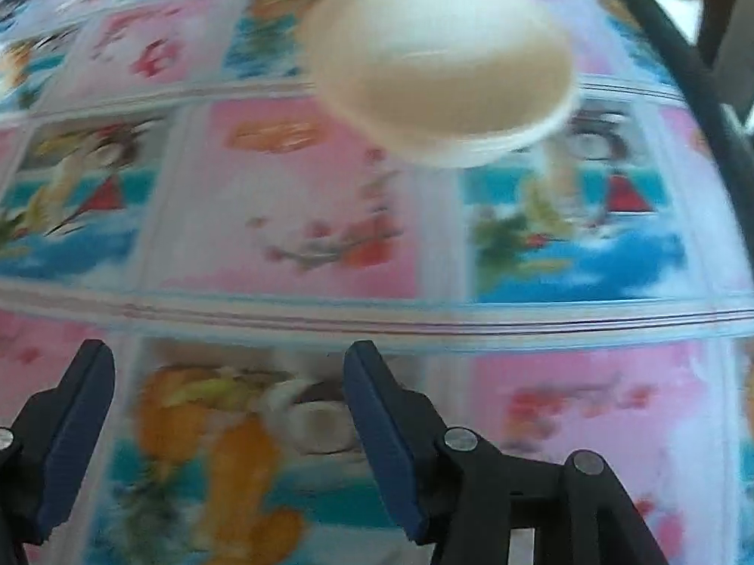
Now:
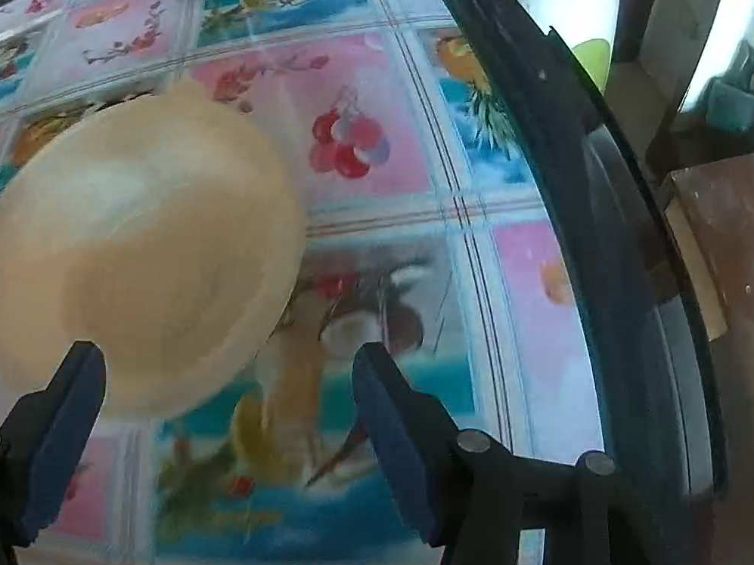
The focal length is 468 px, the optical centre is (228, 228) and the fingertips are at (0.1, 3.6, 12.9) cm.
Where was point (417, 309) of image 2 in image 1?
[623, 138]
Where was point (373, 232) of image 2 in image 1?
[586, 90]
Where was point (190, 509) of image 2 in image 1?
[501, 260]
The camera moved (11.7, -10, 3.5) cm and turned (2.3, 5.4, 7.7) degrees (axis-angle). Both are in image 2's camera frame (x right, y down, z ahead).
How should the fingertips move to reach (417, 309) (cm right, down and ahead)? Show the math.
In image 1: (623, 138)
Lens distortion: too large to triangulate
Depth by eye ≈ 17.0 cm
Right of the camera ≈ 7.4 cm
Down from the camera ≈ 3.2 cm
Offset = (right, down, depth) - fingertips = (7.4, 3.2, 17.0) - (0.1, 3.6, 12.9) = (7.3, -0.4, 4.1) cm
Between the fingers? no
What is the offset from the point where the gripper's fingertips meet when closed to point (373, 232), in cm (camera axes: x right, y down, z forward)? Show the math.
In image 1: (586, 90)
Lens distortion: too large to triangulate
Depth by eye ≈ 19.3 cm
Right of the camera ≈ 6.2 cm
Down from the camera ≈ 0.2 cm
Offset = (right, down, depth) - fingertips = (6.2, 0.2, 19.3) - (0.1, 3.6, 12.9) = (6.1, -3.4, 6.4) cm
Between the fingers? no
